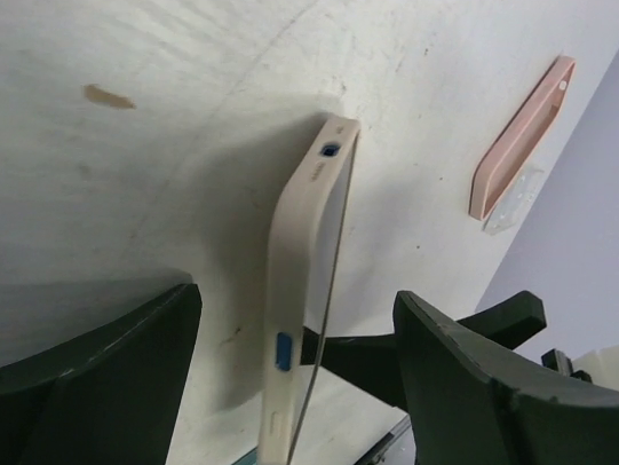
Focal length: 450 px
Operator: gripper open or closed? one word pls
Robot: Open
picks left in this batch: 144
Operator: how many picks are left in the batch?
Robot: 144 picks
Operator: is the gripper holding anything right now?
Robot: It doesn't look like it's holding anything, though a thin beige piece is between the fingers.
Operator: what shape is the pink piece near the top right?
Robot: Long, shallow rectangle
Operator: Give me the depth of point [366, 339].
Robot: 9.4 inches
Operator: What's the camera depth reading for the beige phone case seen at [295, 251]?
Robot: 4.9 inches
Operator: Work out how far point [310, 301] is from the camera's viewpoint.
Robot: 9.0 inches
